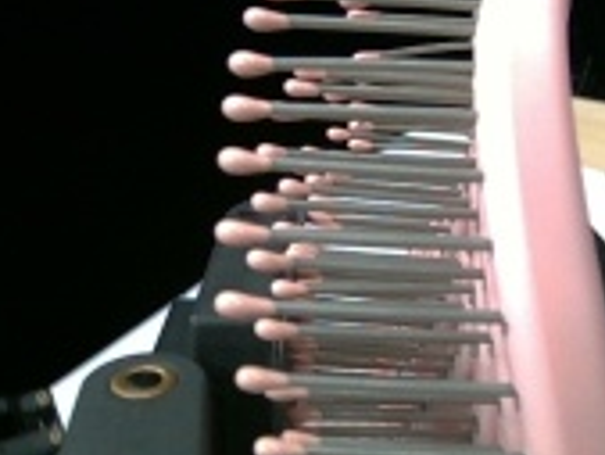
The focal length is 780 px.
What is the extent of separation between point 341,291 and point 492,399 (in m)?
0.02

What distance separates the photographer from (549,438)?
0.208 ft

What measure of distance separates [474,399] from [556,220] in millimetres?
17

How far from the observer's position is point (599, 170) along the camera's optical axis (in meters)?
0.53

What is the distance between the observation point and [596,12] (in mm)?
1325

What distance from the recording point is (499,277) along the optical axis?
6.9 cm

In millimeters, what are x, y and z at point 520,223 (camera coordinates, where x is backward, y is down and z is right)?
(-67, 0, 19)

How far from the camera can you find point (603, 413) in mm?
63

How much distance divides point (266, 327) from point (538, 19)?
0.04 m

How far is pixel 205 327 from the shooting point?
78 millimetres

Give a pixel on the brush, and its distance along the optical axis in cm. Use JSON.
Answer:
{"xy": [531, 288], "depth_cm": 6.6}

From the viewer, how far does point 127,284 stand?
44.64 inches

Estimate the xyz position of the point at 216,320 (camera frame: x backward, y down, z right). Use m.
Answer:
(-0.078, 0.009, -0.009)

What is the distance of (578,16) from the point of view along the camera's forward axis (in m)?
1.31
